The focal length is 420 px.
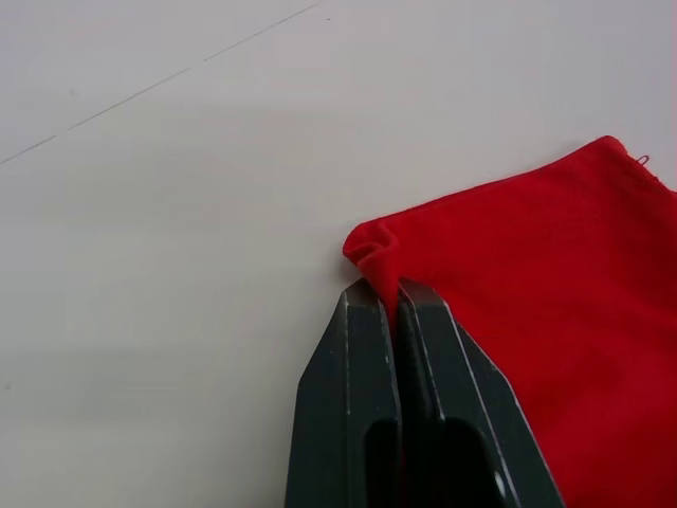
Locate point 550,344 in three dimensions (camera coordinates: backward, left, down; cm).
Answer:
(-9.5, -4.8, 2.1)

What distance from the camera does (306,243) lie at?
109mm

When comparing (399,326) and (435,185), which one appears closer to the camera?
(399,326)

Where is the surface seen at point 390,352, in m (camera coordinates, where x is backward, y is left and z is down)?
(-0.065, -0.008, 0.015)

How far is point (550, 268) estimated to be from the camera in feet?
0.336

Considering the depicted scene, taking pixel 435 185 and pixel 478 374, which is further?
pixel 435 185

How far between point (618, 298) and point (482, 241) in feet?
0.116

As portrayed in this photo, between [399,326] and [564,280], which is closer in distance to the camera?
[399,326]

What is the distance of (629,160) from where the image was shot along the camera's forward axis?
0.111m

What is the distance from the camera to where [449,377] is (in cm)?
6.1

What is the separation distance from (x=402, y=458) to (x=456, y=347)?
0.061 ft

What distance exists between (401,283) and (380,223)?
0.027 meters

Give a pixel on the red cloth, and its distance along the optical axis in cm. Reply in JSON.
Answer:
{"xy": [383, 277], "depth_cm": 8.2}

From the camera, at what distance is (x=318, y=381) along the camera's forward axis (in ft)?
0.203

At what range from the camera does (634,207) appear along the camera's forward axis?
106 mm

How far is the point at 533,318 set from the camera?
97 millimetres

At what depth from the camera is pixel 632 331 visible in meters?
0.096

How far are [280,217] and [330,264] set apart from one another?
0.020m
